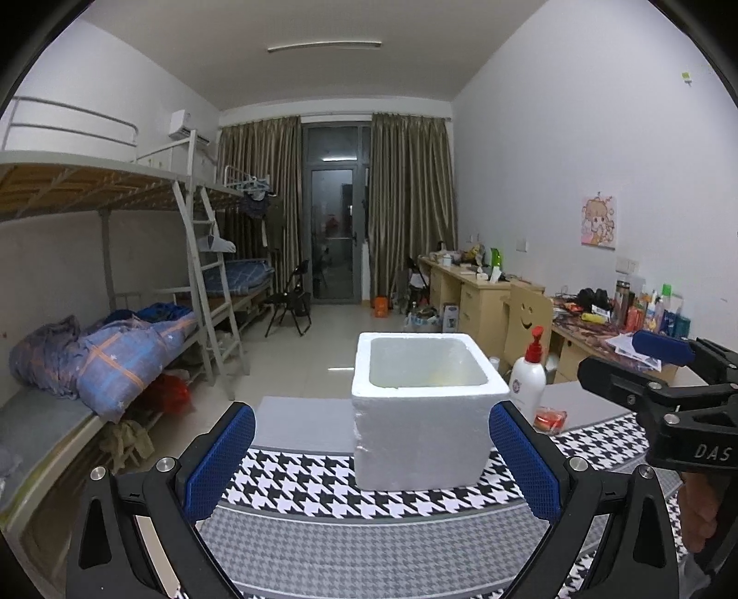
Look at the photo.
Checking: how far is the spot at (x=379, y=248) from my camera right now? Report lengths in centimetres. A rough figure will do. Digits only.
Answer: 371
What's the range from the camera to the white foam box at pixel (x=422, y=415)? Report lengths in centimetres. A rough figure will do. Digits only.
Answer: 29
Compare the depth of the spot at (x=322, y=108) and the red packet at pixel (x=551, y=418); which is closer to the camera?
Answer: red packet at pixel (x=551, y=418)
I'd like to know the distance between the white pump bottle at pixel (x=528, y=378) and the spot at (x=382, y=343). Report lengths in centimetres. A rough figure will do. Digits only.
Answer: 23
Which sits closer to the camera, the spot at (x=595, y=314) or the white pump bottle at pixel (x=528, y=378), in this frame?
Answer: white pump bottle at pixel (x=528, y=378)
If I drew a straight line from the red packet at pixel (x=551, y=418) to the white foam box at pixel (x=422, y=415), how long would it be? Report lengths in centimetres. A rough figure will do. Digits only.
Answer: 31
